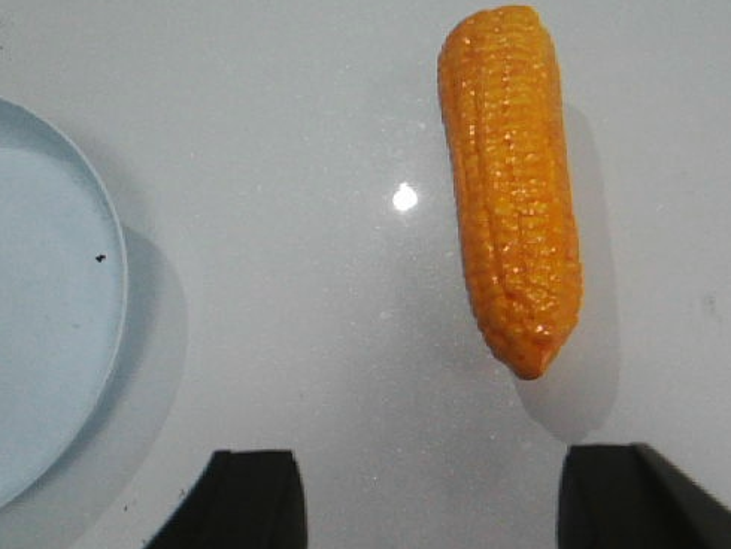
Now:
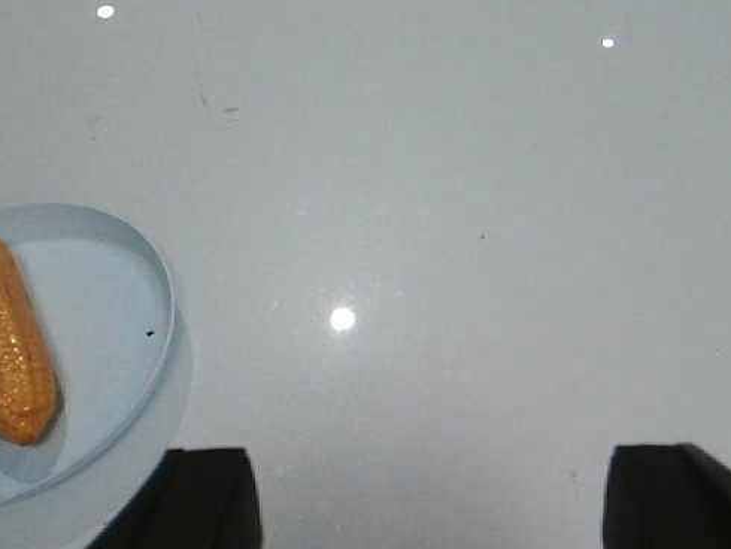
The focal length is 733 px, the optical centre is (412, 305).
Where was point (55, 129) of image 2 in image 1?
out of view
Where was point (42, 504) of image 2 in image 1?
[50, 503]
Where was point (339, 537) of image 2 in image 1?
[411, 461]
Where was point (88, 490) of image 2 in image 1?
[97, 473]
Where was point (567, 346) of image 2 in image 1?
[660, 131]
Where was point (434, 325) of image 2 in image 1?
hidden
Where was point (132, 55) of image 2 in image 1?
out of view
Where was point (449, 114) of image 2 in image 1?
out of view
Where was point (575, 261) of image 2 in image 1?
[643, 11]
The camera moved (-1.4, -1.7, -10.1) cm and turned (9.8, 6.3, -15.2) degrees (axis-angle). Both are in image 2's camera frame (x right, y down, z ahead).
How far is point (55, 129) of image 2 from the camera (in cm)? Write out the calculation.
Same point in image 1: out of view, so can't triangulate
Depth by eye ≈ 49.7 cm
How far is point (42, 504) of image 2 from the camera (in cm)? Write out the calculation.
Same point in image 1: (50, 503)
Lens distortion: small
Corrected for the turn = (50, 503) rotated by (-9.8, -6.3, 15.2) degrees = (-143, 534)
Parallax in x = -143 - 42 = -185 px
Pixels from centre = -143 - 412 = -555 px
Depth = (focal length * move right - pixels from centre * move ahead) / parallax = (733 * (-1.4) - (-555) * (-10.1)) / (-185) = (-1026.2 - 5605.5) / (-185) = -6631.7 / (-185) = 35.8 cm
